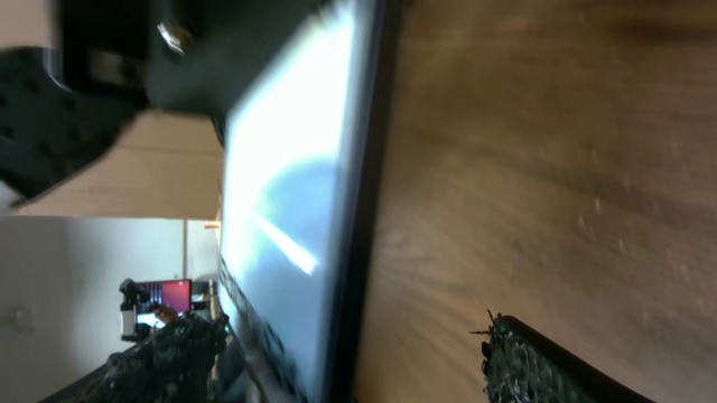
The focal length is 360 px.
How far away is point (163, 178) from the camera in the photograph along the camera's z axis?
753 mm

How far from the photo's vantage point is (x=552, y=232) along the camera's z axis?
7.16 inches

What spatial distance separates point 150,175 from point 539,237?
2.494 ft

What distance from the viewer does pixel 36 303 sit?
337.6 centimetres

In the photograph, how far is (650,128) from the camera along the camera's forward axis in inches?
5.65

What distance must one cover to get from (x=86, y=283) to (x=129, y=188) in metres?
3.569

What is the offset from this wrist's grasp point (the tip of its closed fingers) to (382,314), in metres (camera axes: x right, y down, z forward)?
(0.025, 0.073, 0.247)

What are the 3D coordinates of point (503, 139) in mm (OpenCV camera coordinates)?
(87, -36, 213)

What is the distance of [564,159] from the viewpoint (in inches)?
6.97

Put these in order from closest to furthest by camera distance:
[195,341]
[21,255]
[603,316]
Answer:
[195,341] < [603,316] < [21,255]

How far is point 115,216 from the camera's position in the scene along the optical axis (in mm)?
741

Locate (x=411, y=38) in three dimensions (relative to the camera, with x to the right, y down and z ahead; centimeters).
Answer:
(4.7, -13.6, 30.6)

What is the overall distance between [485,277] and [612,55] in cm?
13.3

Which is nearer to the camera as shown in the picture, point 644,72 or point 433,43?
point 644,72

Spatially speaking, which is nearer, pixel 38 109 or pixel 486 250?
pixel 38 109

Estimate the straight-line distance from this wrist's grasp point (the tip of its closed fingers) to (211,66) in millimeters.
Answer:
89

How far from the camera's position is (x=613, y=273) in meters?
0.155

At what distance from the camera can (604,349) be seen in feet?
0.517

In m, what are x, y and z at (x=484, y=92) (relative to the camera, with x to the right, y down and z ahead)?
(0.081, -0.067, 0.227)

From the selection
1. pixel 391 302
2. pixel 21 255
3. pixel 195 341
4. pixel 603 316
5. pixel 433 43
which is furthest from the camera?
pixel 21 255

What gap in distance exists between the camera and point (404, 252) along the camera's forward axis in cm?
31.0

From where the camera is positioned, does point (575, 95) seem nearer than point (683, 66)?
No

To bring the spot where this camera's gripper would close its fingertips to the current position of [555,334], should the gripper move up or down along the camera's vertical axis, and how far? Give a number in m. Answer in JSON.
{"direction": "down", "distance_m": 0.032}

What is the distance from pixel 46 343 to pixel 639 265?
15.363ft

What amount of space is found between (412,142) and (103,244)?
13.316 feet

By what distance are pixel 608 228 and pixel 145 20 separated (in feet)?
0.649

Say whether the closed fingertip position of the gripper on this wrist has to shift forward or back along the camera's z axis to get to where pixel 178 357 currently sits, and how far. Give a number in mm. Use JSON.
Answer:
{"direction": "back", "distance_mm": 19}
